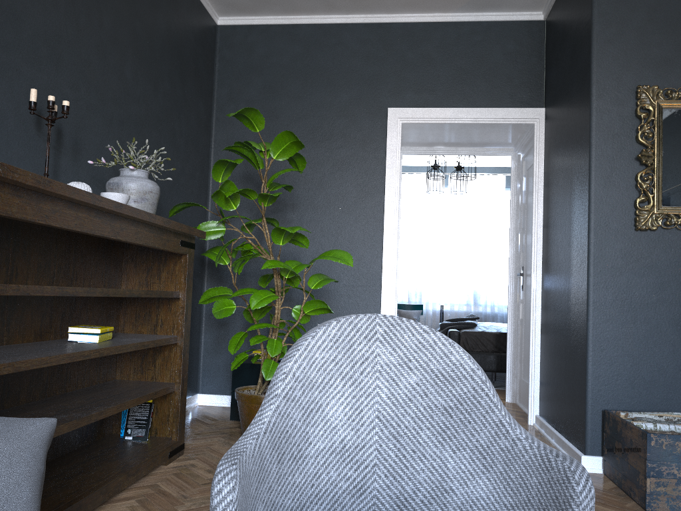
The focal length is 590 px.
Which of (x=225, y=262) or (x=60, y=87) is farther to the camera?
(x=225, y=262)

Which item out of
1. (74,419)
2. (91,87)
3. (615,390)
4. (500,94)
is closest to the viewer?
(74,419)

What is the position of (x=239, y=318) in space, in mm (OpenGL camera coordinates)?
(-770, -406, -4478)

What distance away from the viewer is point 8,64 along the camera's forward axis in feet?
7.45

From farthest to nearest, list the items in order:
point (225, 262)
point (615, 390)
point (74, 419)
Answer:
point (225, 262), point (615, 390), point (74, 419)

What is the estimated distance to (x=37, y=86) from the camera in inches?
96.6

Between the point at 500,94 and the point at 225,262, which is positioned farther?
the point at 500,94

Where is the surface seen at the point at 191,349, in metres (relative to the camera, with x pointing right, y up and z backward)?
(-1.09, -0.62, -4.30)

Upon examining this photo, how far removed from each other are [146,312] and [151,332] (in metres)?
0.11

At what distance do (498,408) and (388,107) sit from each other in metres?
3.58

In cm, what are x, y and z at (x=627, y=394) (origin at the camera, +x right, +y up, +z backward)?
(149, -67, -306)

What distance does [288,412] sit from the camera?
1138mm

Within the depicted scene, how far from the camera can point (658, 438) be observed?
2.47 m

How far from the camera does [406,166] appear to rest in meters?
9.21

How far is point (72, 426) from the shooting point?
82.2 inches

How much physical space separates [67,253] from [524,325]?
3.63m

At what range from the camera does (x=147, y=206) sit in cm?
272

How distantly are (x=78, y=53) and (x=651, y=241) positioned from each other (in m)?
2.99

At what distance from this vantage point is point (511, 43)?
4.37 metres

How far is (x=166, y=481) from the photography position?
2.62 metres

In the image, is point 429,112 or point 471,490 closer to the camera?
point 471,490

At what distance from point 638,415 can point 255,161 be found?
2393mm

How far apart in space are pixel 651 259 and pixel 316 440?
2.56 metres
